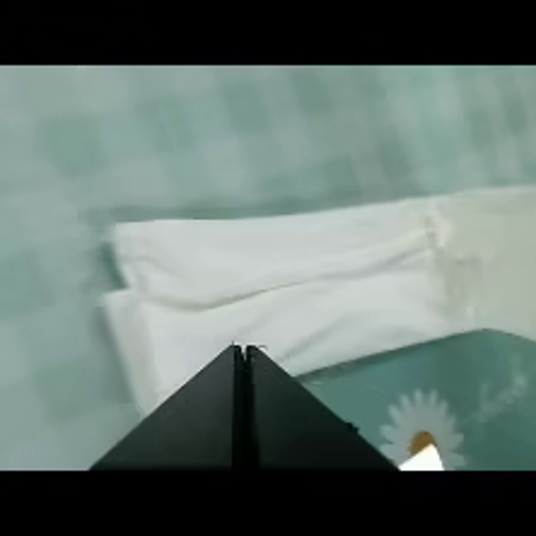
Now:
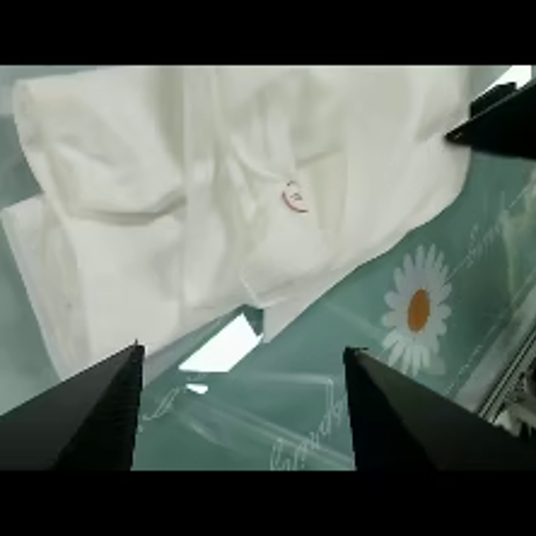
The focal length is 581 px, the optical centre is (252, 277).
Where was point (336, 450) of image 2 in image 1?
out of view
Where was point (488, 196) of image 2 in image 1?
[502, 358]
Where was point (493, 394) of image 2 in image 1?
out of view
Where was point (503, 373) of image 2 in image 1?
out of view
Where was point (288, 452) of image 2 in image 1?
out of view
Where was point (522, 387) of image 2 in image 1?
out of view
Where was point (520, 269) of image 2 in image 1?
out of view
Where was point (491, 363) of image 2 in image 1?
out of view
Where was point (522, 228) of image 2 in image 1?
out of view
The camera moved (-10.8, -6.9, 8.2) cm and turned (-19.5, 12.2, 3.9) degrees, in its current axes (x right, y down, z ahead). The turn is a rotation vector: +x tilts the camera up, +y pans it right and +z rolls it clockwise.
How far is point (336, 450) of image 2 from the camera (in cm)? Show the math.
Same point in image 1: out of view, so can't triangulate
Depth by eye ≈ 46.1 cm
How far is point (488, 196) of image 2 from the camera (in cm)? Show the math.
Same point in image 1: (502, 358)
Lens distortion: small
Corrected for the turn = (502, 358) rotated by (19.5, -12.2, -3.9) degrees = (365, 146)
Parallax in x = 365 - 488 = -123 px
Pixels from centre = 365 - 252 = 113 px
Depth = (focal length * move right - pixels from centre * move ahead) / parallax = (581 * (-10.8) - 113 * 8.2) / (-123) = (-6274.8 - 926.6) / (-123) = -7201.4 / (-123) = 58.5 cm
